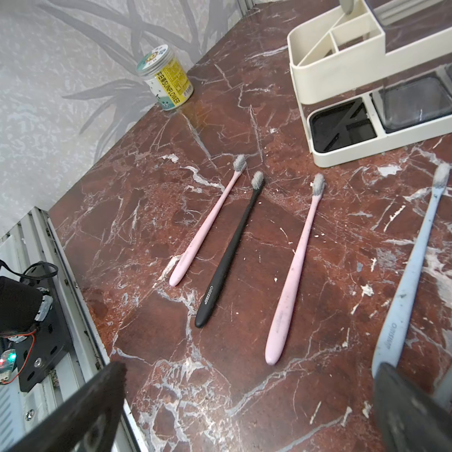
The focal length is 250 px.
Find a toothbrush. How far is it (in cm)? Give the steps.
Location: (284, 311)
Edges: (269, 364), (322, 175)
Span in pixels = sqrt((322 - 269)**2 + (364 - 175)**2) = 196 px
Actual span ~ 18.3 cm
Distance = focal length * actual span / span in pixels = 250 * 18.3 / 196 = 23.3 cm
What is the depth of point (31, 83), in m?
0.502
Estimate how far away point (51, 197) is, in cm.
59.7
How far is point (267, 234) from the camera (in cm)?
28.6
